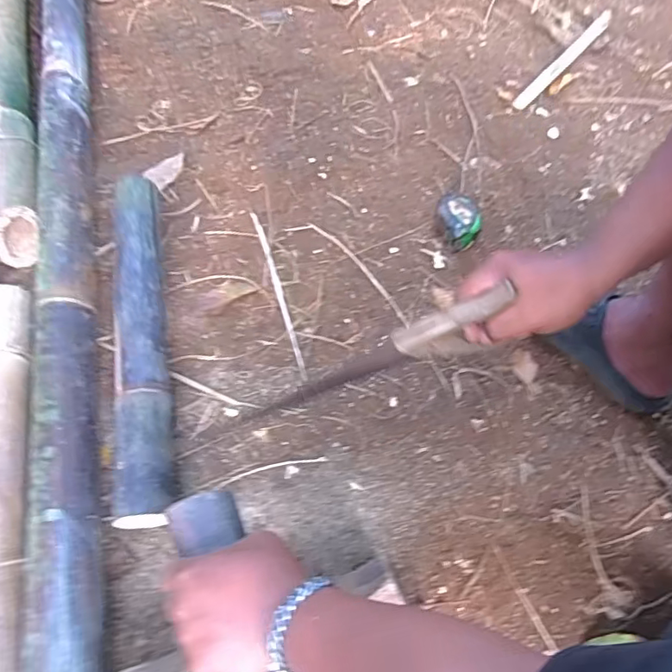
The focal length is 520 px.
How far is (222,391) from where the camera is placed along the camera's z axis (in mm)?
717

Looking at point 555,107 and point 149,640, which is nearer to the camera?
point 149,640

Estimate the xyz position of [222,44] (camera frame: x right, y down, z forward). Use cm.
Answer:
(-21.4, -56.7, 116.5)

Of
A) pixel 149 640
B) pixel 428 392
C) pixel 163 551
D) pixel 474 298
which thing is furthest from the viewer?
pixel 428 392

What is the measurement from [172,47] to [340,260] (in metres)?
0.641

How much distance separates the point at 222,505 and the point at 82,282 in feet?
1.487

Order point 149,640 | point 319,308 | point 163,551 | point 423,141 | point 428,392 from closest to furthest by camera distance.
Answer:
point 149,640 < point 163,551 < point 428,392 < point 319,308 < point 423,141

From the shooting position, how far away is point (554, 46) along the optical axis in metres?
1.106

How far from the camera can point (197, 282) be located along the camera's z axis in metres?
0.821

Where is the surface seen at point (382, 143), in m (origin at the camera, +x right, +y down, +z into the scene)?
(0.088, -0.328, 0.964)

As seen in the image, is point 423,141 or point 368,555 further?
point 423,141

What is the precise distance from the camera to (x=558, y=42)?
111.3cm

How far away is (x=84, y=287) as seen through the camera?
76.6 cm

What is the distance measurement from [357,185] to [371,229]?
9.6 centimetres

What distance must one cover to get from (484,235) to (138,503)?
24.68 inches

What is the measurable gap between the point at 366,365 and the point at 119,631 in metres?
0.428

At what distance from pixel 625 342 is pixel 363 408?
1.130 feet

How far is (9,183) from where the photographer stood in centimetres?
87.0

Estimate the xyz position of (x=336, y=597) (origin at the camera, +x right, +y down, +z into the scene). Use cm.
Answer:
(0.1, 18.1, 34.1)

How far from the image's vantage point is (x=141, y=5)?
1.241 meters

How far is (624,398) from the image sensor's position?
66.5 centimetres

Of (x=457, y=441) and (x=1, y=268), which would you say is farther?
(x=1, y=268)

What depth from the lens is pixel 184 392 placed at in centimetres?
72.1
